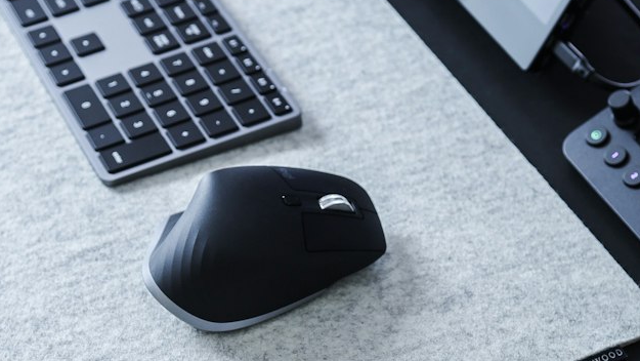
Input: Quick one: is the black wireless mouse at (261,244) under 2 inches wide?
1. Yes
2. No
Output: 2. No
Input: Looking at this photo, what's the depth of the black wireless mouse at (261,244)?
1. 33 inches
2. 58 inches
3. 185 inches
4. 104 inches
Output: 1. 33 inches
